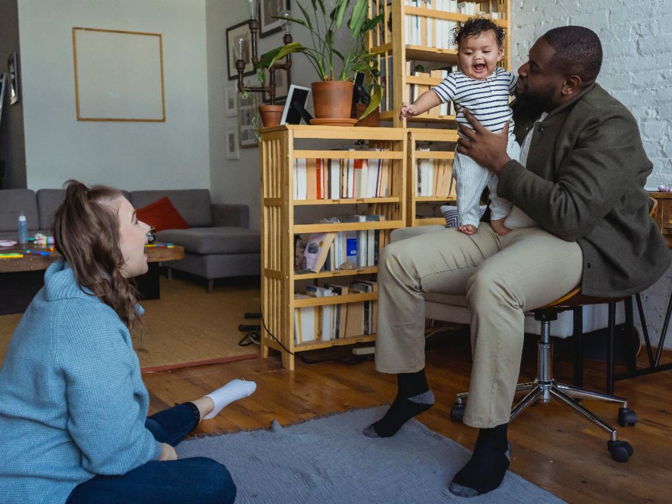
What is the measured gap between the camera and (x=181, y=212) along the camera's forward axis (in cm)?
653

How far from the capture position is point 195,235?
540cm

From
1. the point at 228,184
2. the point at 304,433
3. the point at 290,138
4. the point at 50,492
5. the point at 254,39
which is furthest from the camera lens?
the point at 228,184

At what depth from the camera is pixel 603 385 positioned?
2.84 metres

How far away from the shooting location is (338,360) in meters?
3.29

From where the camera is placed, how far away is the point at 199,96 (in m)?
7.17

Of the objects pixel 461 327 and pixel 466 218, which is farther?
pixel 461 327

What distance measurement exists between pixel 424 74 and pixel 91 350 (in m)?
2.70

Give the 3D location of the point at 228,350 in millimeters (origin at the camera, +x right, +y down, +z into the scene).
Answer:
(-527, 485, 3462)

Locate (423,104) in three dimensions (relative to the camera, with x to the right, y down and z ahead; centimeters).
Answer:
(31, -52, 249)

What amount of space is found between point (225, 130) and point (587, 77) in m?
5.08

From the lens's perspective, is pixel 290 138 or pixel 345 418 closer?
pixel 345 418

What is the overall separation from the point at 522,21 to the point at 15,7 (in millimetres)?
4911

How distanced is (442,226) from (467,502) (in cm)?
151

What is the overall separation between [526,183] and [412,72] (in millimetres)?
1849

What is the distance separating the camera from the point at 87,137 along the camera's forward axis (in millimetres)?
6733

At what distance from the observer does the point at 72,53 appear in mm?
6622

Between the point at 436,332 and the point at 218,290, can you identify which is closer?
the point at 436,332

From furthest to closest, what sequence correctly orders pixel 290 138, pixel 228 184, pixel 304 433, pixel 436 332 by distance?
pixel 228 184
pixel 436 332
pixel 290 138
pixel 304 433

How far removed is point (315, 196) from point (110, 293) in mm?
1882

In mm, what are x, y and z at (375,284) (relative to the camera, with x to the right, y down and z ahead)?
(188, 156, 3404)

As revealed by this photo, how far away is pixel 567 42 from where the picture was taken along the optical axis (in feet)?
6.70

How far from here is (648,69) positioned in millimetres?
3225
